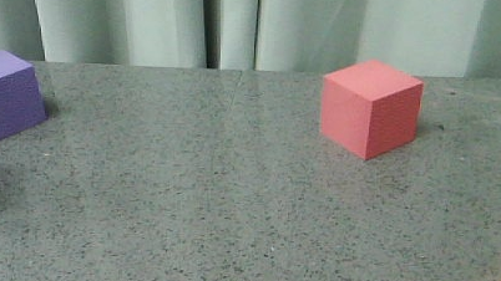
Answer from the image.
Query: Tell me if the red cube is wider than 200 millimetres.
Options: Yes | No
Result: No
